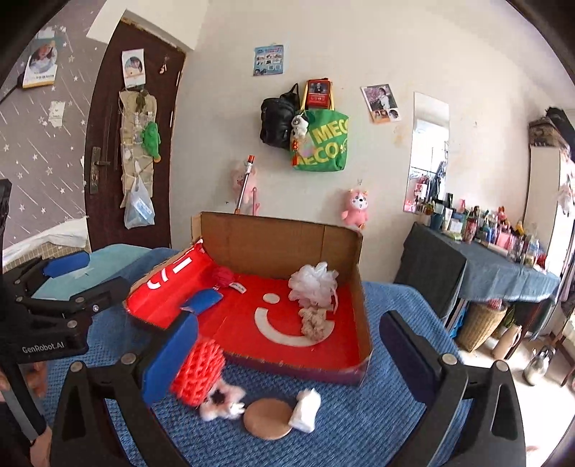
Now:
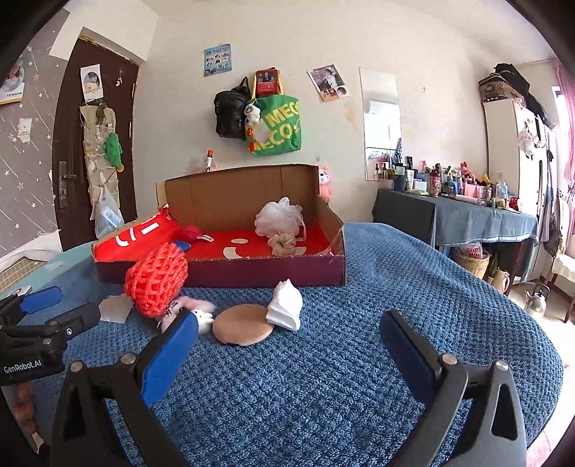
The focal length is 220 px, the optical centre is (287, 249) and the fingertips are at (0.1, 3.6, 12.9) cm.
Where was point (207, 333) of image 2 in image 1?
[238, 420]
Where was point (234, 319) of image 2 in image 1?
[262, 415]
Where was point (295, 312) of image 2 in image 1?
[312, 421]
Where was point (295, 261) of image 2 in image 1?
[322, 373]
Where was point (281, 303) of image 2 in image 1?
[303, 418]
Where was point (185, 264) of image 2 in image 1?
[223, 363]
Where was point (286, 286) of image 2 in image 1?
[308, 396]
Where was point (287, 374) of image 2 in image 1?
[296, 466]
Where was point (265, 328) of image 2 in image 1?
[286, 428]
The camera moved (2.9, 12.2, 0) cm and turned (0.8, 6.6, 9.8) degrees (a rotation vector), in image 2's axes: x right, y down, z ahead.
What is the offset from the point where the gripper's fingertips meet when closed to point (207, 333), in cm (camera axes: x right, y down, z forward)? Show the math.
In image 1: (238, 420)
Lens distortion: too large to triangulate
Depth ~ 17.0 cm
Right of the camera ~ -6.9 cm
Down from the camera ~ 7.3 cm
From the fingertips = (right, down, depth) - fingertips = (-6.9, 7.3, 17.0) - (0.1, 3.6, 12.9) = (-7.0, 3.7, 4.1) cm
Would closing now pinch that exact spot? no
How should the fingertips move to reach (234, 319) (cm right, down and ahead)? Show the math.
In image 1: (262, 415)
Lens distortion: too large to triangulate
Depth ~ 17.9 cm
Right of the camera ~ -4.6 cm
Down from the camera ~ 6.0 cm
From the fingertips = (right, down, depth) - fingertips = (-4.6, 6.0, 17.9) - (0.1, 3.6, 12.9) = (-4.7, 2.4, 5.0) cm
Would closing now pinch that exact spot? no
